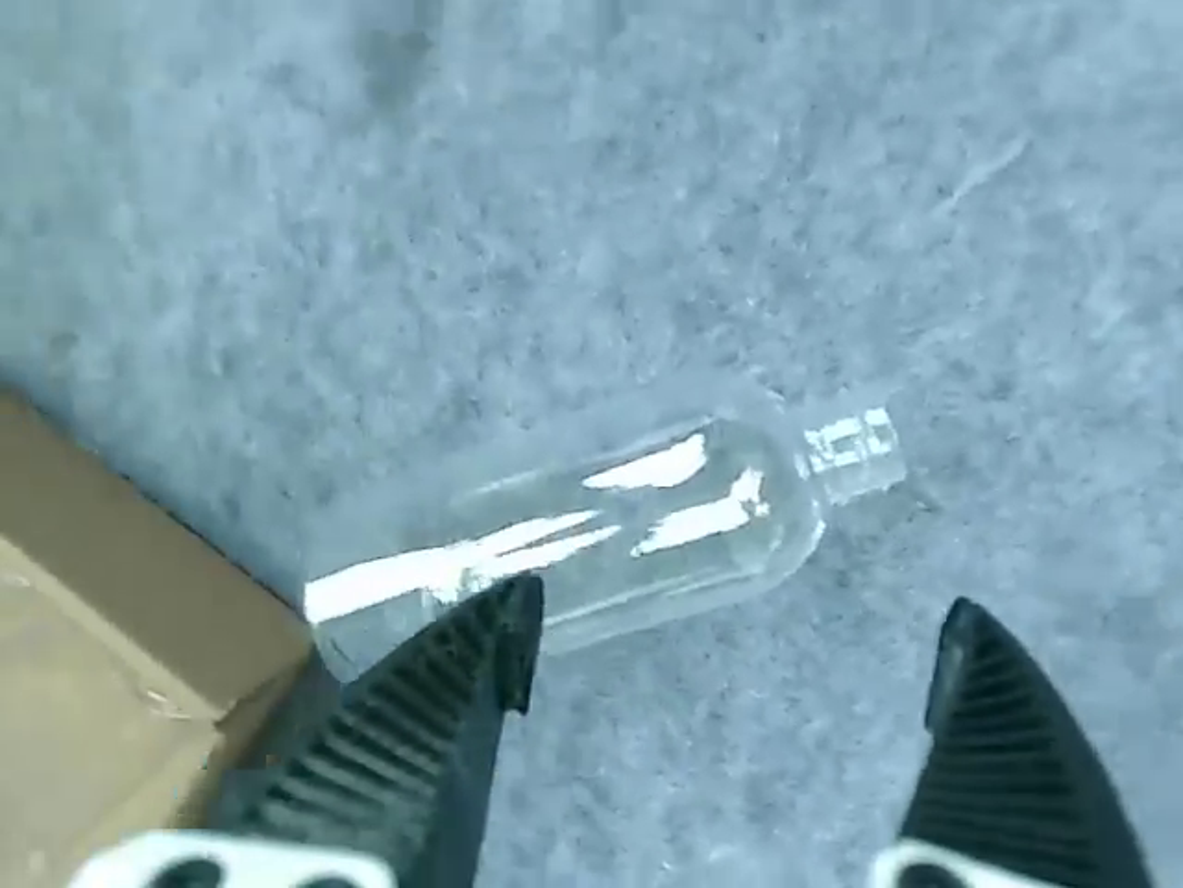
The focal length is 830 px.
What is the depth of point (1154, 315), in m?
0.15
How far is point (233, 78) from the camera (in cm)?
17.1
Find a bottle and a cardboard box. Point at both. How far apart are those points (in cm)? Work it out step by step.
Bottle: at (671, 500), depth: about 17.5 cm
Cardboard box: at (150, 657), depth: about 16.1 cm
Difference across the image: about 10.6 cm
Depth difference = 17.5 - 16.1 = 1.4 cm
Distance = sqrt(difference across the image^2 + depth difference^2) = sqrt(10.6^2 + 1.4^2) = 10.7 cm
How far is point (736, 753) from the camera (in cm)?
18.5
